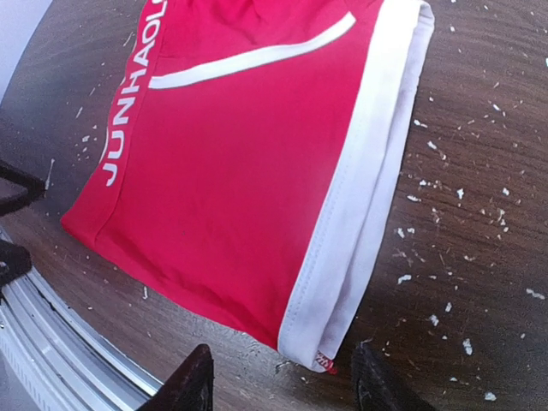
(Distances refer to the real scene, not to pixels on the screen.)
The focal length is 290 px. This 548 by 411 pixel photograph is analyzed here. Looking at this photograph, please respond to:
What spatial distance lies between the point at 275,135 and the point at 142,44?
0.15 metres

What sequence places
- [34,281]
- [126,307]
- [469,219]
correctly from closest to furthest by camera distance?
[469,219] < [126,307] < [34,281]

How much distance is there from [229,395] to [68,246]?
16.9 cm

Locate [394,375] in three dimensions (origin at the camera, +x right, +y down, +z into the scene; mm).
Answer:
(33, 48, 67)

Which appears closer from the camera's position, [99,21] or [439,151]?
[439,151]

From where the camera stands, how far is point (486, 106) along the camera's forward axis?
0.11 metres

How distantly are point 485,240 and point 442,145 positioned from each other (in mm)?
48

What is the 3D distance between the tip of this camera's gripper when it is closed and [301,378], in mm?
43

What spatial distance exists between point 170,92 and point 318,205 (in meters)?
0.12

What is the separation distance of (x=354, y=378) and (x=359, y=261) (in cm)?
5.0

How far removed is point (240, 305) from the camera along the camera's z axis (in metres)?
0.13

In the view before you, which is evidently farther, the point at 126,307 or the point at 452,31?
the point at 126,307

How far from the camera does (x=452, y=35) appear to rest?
12.1 centimetres

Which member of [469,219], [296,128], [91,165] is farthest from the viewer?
[91,165]

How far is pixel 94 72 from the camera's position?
21.7 cm

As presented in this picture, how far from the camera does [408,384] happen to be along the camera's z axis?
4.20 inches

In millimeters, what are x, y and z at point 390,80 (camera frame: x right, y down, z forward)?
(50, -55, 114)

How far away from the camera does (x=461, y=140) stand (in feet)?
0.38

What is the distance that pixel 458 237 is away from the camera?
0.11 meters

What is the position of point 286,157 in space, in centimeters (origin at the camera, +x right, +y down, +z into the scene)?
(0.4, -2.2, 13.5)

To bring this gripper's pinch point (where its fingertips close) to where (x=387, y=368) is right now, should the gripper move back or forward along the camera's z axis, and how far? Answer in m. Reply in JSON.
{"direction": "back", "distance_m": 0.020}

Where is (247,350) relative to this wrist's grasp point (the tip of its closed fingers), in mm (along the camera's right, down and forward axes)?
(-17, 19, 41)

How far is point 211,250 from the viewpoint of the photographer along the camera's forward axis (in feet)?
0.47

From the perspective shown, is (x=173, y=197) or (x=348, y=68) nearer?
(x=348, y=68)

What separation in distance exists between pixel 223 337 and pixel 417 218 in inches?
4.40

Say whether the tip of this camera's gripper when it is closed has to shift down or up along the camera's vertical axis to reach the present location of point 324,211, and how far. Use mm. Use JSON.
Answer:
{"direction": "up", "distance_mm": 51}

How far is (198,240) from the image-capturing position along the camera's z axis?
0.15m
